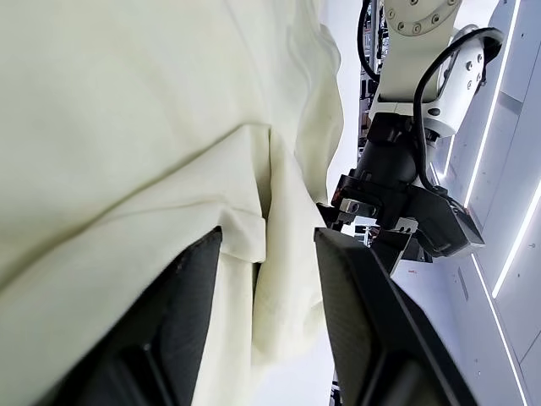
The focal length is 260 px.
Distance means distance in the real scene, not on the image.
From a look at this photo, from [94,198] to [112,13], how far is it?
2.01 inches

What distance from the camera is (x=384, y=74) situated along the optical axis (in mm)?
201

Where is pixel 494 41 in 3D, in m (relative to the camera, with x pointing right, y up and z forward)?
(0.165, 0.130, 0.185)

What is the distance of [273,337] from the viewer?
6.37 inches

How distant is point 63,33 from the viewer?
6.1 cm

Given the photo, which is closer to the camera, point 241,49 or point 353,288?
point 353,288

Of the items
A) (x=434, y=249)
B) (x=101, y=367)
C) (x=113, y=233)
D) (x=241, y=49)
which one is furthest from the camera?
(x=434, y=249)

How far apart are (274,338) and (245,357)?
0.98 inches

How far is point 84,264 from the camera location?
0.07m

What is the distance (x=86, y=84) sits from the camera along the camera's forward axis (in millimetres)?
67

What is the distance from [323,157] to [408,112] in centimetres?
7.7

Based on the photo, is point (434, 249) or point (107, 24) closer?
point (107, 24)

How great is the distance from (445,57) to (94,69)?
0.21m

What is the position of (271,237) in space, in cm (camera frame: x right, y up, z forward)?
(0.1, -1.2, 15.3)

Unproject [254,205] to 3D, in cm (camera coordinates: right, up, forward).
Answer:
(-0.8, 0.6, 13.2)

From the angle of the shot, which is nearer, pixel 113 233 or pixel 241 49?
pixel 113 233

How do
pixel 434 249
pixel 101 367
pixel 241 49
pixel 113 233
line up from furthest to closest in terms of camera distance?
pixel 434 249
pixel 241 49
pixel 113 233
pixel 101 367

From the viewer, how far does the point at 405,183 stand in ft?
0.62

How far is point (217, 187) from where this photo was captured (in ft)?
0.35

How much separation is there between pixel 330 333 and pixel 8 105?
0.10m

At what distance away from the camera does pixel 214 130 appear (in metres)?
0.11

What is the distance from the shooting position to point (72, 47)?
6.3 cm

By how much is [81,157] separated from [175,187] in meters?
0.03
